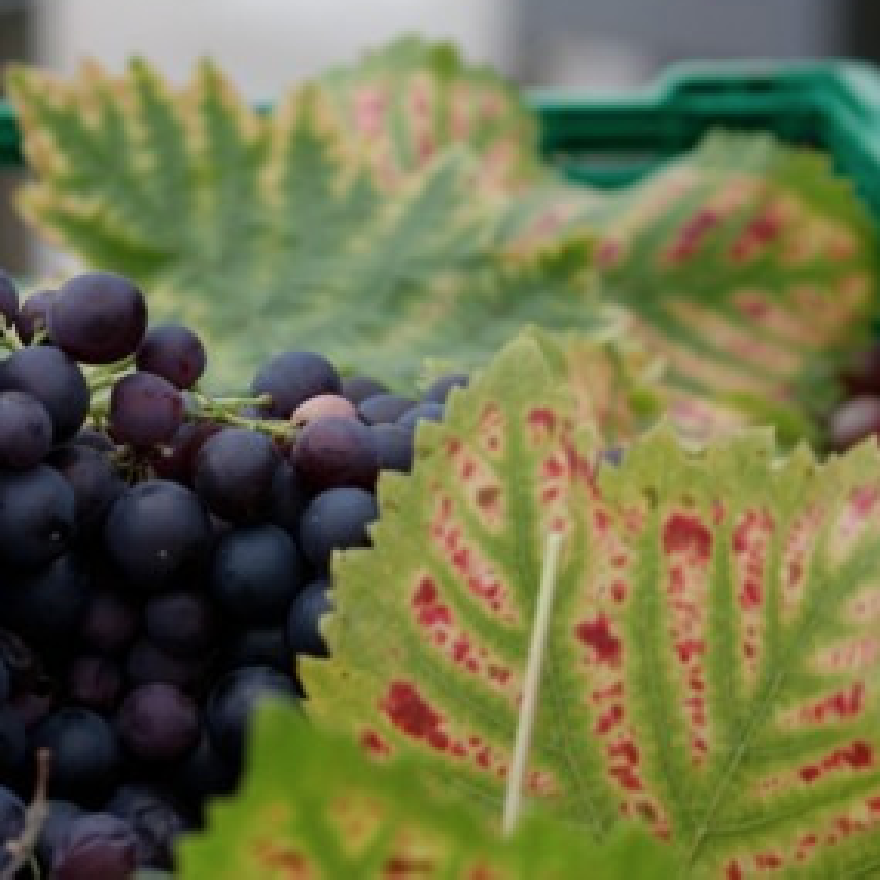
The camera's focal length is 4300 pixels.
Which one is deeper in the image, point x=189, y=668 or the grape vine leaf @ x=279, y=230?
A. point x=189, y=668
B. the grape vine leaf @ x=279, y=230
B
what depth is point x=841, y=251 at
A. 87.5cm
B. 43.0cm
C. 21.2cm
A
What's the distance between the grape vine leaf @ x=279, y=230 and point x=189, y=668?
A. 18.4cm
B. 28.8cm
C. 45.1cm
A
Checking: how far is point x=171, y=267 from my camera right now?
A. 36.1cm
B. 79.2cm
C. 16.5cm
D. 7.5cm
B
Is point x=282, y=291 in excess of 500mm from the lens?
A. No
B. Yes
B
